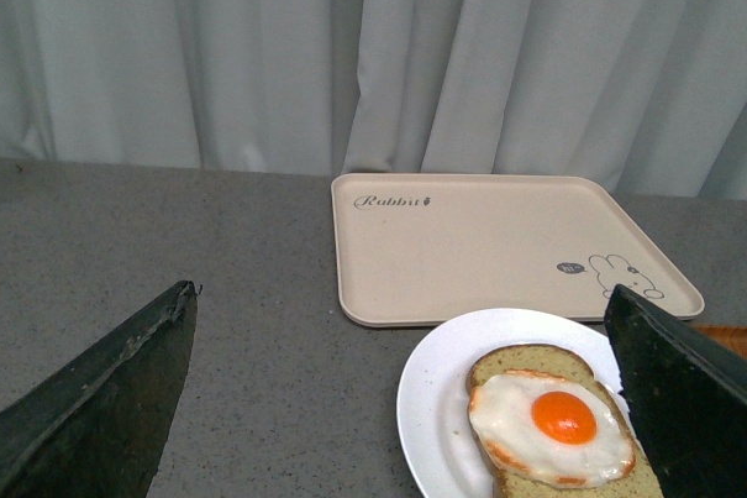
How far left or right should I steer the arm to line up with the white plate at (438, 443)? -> 2.0 inches right
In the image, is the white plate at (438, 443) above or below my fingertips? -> Below
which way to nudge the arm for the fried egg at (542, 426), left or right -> Right
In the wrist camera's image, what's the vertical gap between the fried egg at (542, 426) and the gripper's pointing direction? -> 8.9 inches down
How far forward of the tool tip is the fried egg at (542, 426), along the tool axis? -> About 5.3 inches
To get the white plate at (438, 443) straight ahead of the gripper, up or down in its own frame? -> Down
